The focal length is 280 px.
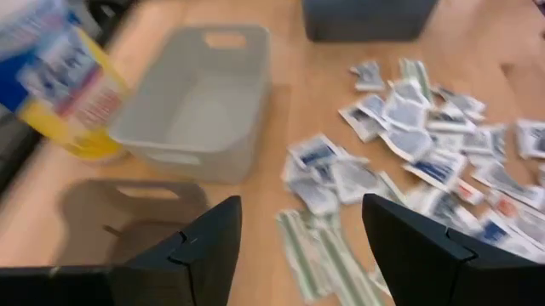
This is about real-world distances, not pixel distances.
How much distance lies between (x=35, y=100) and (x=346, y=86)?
350 millimetres

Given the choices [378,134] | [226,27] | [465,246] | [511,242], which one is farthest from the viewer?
[226,27]

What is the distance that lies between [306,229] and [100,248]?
8.62 inches

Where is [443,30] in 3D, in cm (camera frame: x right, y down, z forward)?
(26.0, -19.4, 42.1)

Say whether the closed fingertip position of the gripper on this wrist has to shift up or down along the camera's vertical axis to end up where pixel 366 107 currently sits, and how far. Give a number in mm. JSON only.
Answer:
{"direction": "up", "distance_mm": 79}

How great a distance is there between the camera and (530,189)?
268 millimetres

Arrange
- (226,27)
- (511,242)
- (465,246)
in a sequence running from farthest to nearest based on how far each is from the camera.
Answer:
(226,27)
(511,242)
(465,246)

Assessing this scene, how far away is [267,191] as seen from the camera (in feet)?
1.010

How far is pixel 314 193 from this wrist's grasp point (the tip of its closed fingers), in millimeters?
182

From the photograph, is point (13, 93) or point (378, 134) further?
point (378, 134)

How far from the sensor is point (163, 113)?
1.171ft

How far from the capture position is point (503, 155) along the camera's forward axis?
29.2cm

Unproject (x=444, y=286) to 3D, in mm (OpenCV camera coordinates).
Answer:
(39, 30, 63)

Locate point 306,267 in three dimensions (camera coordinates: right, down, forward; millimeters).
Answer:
(30, 105, 259)

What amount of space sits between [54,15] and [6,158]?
236 mm

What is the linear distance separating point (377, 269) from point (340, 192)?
0.266 ft

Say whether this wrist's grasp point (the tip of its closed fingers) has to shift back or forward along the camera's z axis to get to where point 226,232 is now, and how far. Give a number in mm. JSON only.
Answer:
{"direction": "back", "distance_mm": 28}

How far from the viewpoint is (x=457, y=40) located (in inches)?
15.96

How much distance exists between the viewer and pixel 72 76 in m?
0.263

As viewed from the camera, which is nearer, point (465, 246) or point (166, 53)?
point (465, 246)

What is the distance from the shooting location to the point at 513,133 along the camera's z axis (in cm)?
30.9

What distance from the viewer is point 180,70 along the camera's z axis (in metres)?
0.388

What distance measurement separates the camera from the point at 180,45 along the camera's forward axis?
14.65 inches

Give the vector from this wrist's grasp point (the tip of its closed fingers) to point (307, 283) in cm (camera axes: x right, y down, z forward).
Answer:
(2.0, 9.8, 14.2)

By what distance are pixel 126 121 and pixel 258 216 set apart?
6.89 inches

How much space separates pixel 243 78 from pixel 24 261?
34.0 cm

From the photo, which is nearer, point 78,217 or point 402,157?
point 78,217
